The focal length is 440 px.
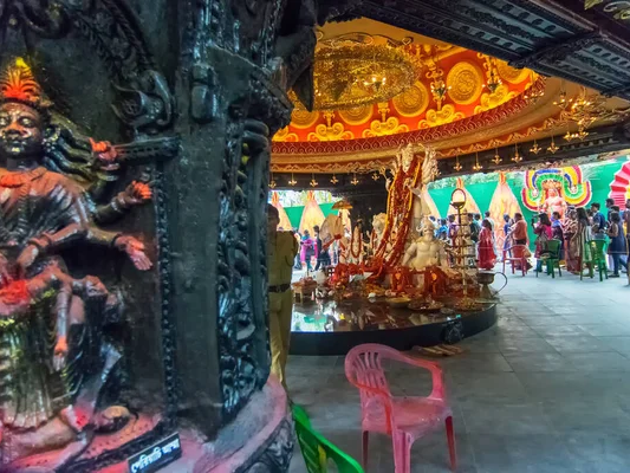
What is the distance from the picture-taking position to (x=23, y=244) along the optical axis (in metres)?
1.16

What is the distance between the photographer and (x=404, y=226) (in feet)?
25.3

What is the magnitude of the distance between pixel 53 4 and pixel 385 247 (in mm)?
7180

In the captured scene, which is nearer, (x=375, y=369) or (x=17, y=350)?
(x=17, y=350)

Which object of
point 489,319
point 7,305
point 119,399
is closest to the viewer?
point 7,305

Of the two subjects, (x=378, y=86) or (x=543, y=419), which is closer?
(x=543, y=419)

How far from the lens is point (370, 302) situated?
688 cm

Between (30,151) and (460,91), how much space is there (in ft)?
25.8

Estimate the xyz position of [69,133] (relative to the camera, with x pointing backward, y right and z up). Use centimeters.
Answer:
(-124, -69, 29)

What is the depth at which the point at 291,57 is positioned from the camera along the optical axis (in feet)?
5.96

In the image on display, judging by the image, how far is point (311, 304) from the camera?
6937 mm

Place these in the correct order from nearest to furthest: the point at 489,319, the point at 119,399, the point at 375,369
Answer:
the point at 119,399 < the point at 375,369 < the point at 489,319

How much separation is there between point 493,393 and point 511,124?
570cm

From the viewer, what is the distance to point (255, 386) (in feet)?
4.96

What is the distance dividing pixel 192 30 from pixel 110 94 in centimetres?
29

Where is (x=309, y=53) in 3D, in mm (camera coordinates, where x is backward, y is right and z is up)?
(-1927, -26, 793)

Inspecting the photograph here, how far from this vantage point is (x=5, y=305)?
1075 millimetres

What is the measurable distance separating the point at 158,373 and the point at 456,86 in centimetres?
786

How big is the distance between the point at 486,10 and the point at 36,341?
3271 millimetres

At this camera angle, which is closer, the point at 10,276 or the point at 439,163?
the point at 10,276

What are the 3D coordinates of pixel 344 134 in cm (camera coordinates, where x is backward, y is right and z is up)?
(-925, 62, 213)

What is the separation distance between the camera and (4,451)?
1052 mm

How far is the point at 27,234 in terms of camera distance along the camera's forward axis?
1162 millimetres
